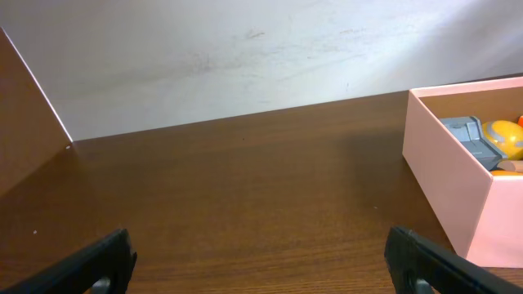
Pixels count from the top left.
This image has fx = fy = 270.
> Hey, is the yellow ball at column 502, row 131 within 200 millimetres of your fingertips right now? Return JSON.
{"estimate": false}
> Lateral offset, tool tip to the toy at column 463, row 126? Measure in millimetres. Return JSON. Positive means left.
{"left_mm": -229}
> How far must I push the gripper forward so the fingertips line up with the toy at column 463, row 126? Measure in millimetres. Return JSON.
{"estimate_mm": 209}
